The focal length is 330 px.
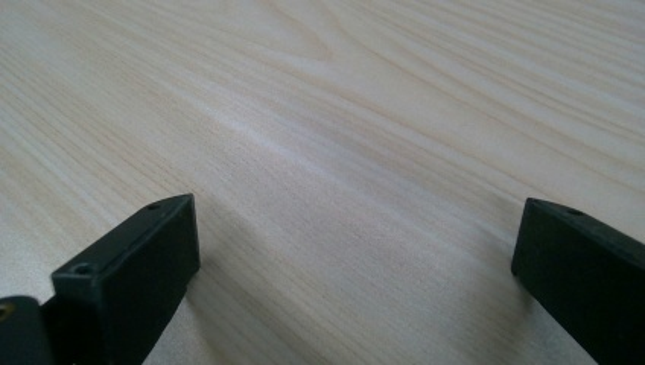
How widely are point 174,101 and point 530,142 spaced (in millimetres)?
133

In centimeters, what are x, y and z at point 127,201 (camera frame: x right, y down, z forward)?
(-6.4, 0.6, 10.8)

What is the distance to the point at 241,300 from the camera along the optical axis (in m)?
0.094

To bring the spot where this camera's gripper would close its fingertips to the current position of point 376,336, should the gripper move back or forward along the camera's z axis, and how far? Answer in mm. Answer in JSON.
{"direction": "back", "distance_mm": 23}

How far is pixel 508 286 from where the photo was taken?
0.096m

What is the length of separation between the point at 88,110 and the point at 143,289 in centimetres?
9.6

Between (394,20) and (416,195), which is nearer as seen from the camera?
(416,195)

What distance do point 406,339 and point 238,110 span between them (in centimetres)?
9.6

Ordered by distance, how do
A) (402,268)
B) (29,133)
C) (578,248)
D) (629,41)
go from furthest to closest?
(629,41) > (29,133) > (402,268) > (578,248)

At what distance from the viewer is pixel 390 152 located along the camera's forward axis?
0.382ft

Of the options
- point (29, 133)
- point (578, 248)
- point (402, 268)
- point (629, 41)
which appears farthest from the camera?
point (629, 41)

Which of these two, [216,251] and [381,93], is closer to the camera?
[216,251]

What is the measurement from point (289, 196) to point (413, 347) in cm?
5.7

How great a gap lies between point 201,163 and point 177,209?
0.143ft

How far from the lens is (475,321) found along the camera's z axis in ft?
0.300

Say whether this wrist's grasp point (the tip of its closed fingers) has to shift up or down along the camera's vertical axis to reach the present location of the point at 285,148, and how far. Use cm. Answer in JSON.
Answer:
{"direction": "up", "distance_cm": 1.9}

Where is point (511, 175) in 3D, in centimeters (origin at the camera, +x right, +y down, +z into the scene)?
(6.5, -0.2, 11.2)

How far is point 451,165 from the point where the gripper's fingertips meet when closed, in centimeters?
3.8

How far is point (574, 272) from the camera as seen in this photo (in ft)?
0.221

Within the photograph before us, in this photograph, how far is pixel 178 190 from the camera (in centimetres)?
10.9

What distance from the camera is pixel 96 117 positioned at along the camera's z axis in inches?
4.83

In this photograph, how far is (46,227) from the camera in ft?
0.339

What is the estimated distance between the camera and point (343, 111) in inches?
4.91

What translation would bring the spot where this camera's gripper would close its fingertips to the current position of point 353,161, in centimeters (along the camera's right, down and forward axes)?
(0.2, -1.4, 0.2)

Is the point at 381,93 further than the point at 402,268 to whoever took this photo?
Yes

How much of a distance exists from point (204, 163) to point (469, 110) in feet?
0.326

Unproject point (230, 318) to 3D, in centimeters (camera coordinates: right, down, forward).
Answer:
(-2.5, 3.8, 9.2)
